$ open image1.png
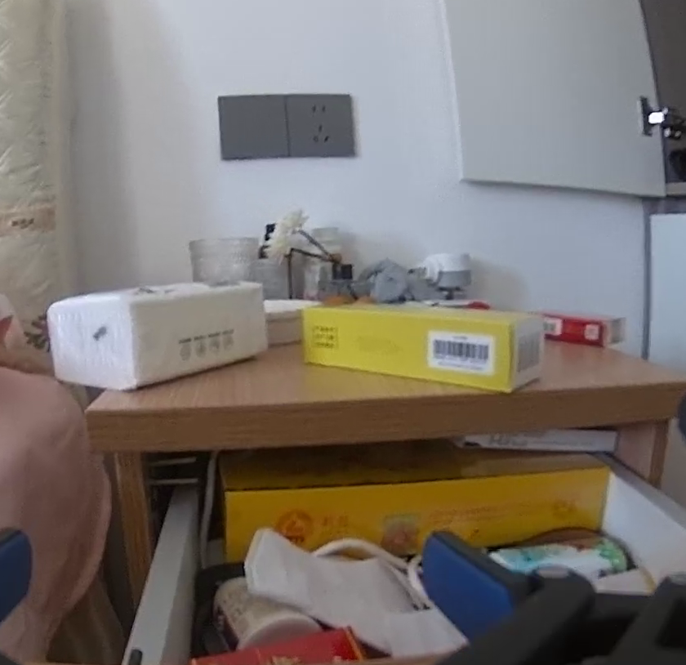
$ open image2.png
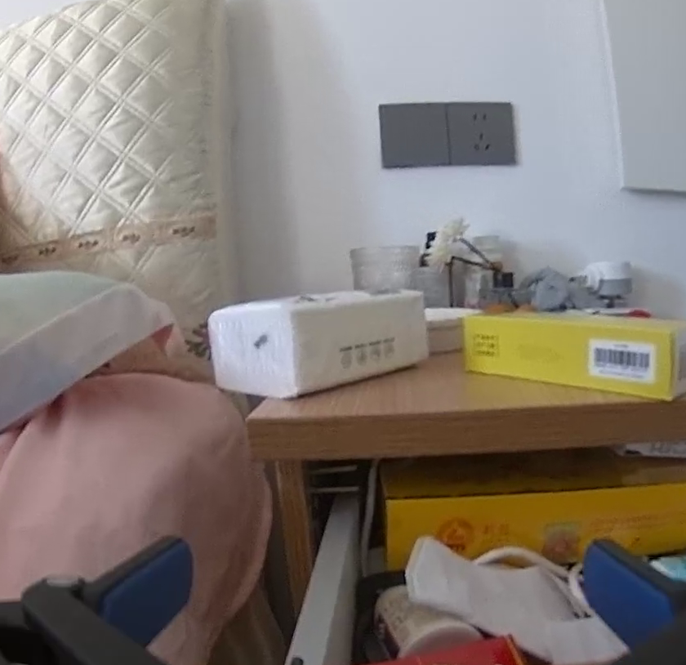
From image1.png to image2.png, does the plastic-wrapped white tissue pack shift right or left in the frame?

right

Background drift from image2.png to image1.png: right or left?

left

